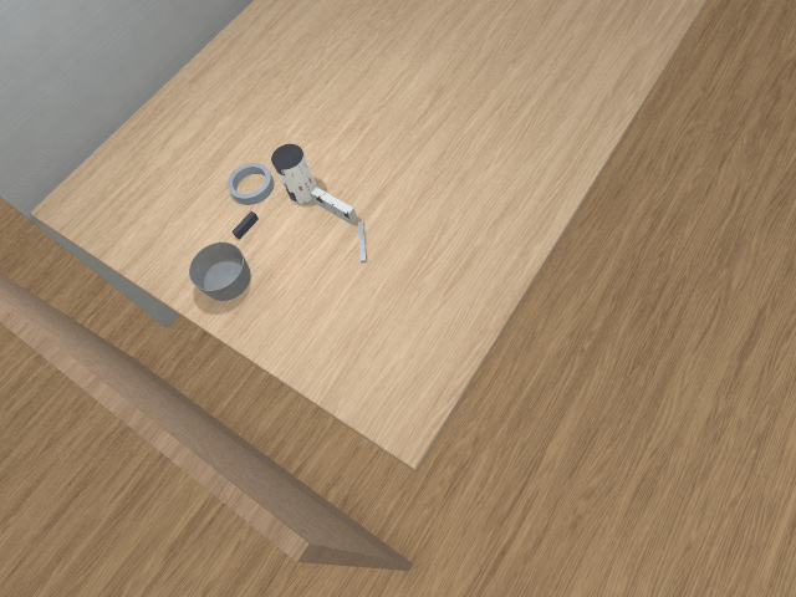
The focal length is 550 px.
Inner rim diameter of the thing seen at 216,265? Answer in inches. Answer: approx. 4.3 in
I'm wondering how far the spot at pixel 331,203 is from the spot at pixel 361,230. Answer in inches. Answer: approx. 3.3 in
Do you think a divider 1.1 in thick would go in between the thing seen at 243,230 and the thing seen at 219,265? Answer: yep
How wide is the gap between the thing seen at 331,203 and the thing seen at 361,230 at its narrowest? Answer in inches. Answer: approx. 0.4 in
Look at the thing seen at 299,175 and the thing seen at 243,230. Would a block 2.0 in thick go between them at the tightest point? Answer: yep
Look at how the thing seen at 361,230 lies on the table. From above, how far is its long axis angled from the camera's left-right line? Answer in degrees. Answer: approx. 85 deg
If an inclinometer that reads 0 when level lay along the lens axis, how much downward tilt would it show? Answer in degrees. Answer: approx. 62 deg
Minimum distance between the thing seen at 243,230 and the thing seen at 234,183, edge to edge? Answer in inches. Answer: approx. 1.3 in
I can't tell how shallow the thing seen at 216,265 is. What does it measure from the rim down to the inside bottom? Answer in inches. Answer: approx. 2.0 in
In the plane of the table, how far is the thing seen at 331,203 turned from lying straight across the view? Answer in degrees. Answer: approx. 37 deg
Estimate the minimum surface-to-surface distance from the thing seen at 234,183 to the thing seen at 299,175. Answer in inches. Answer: approx. 1.6 in
